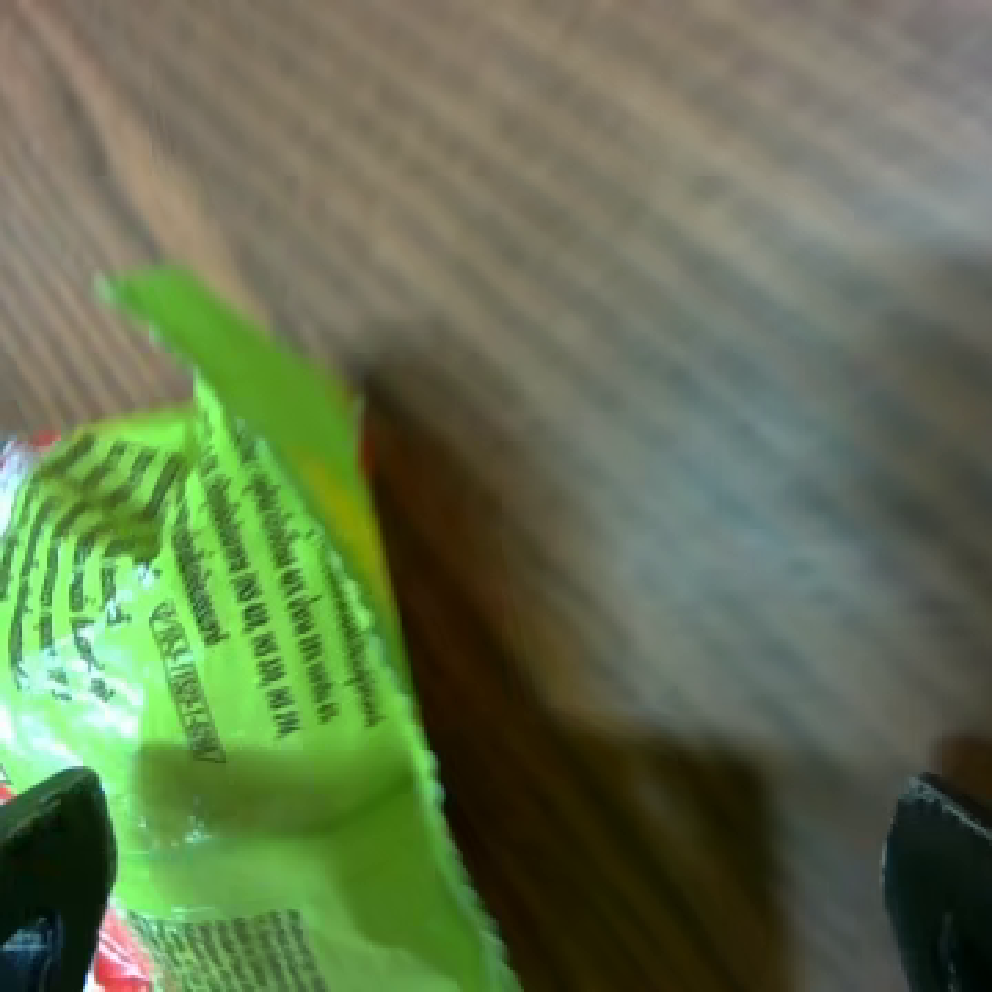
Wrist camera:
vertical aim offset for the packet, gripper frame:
10 mm up
